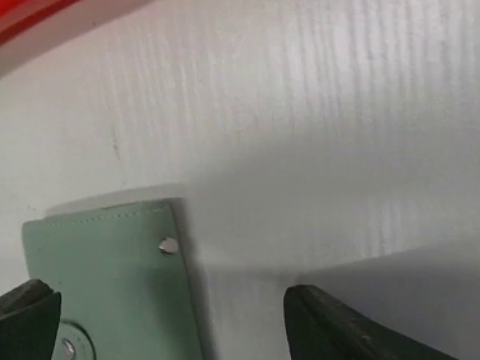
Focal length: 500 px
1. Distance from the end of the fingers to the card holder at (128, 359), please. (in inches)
The fingertips are 1.7 inches from the card holder.
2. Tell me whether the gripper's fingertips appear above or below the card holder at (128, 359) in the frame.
In the frame, the gripper's fingertips are above the card holder at (128, 359).
